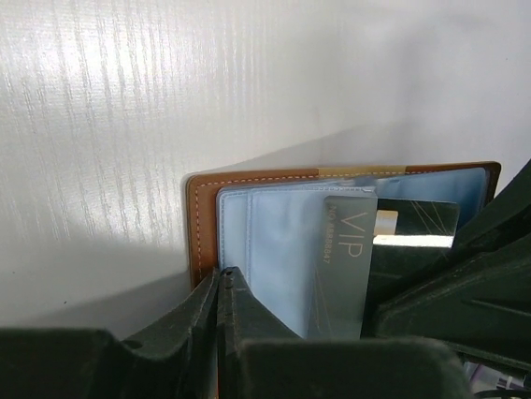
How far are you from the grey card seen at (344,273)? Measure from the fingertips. 5cm
